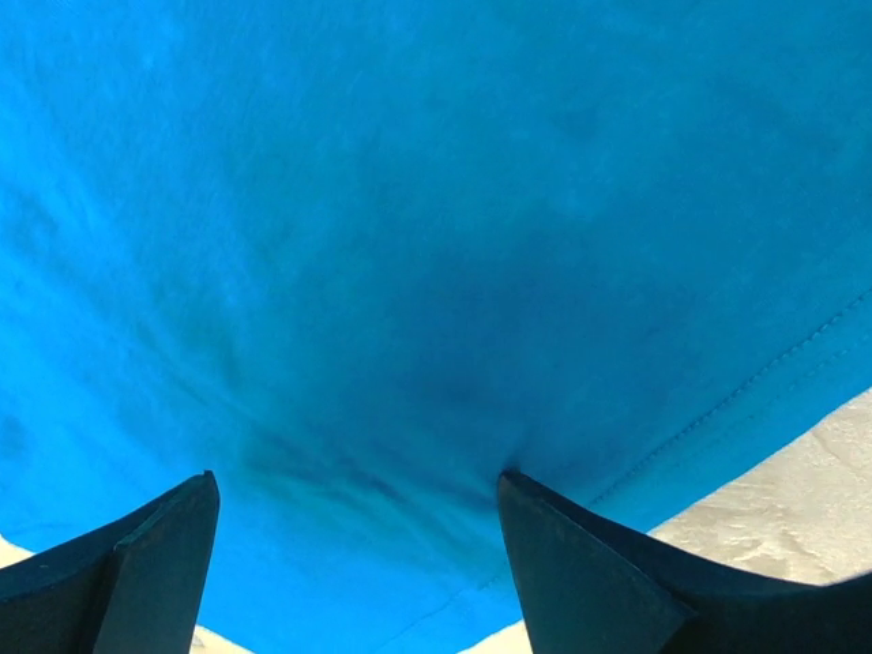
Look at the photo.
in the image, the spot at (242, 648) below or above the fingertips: Below.
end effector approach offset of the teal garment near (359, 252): 1.4 cm.
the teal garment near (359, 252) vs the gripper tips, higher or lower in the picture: Higher.
